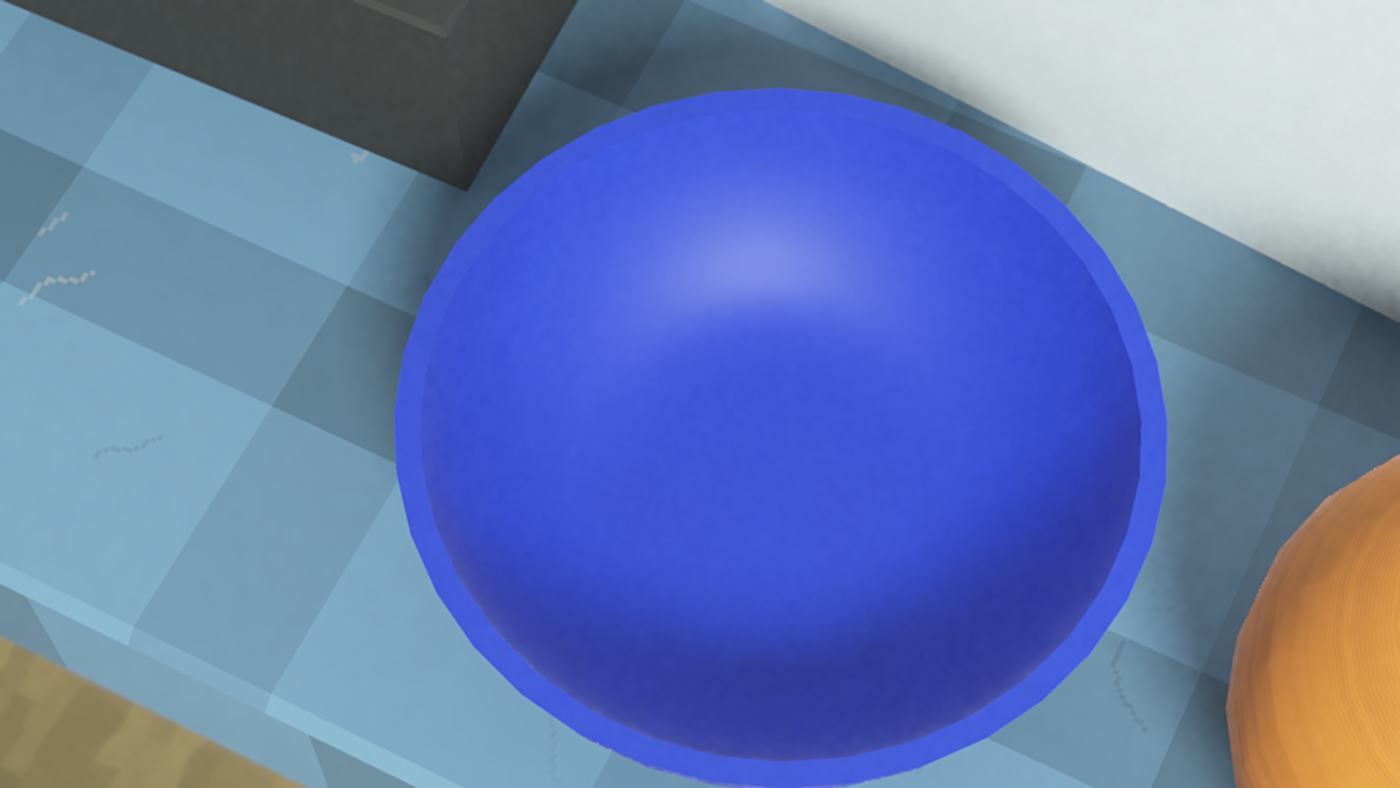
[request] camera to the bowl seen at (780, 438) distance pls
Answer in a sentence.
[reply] As far as I can tell, the bowl seen at (780, 438) is 0.339 m from the camera.
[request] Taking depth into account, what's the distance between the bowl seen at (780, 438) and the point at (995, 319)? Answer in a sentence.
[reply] Between the bowl seen at (780, 438) and the point at (995, 319), the distance is 0.031 m.
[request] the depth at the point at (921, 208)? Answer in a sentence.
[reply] In this image, the depth of the point at (921, 208) is roughly 0.338 m.
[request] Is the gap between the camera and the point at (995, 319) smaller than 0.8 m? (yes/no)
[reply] Yes
